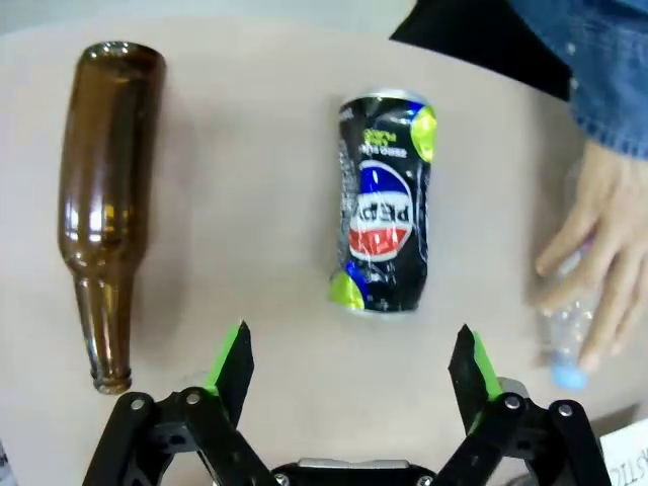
Planning a pinch grasp: is the dark can narrower than the 11 cm finger gap? Answer yes or no.
yes
I'd like the real length of the dark can, please.
11.1 cm
What distance separates the brown bottle from the camera?
15.9 cm
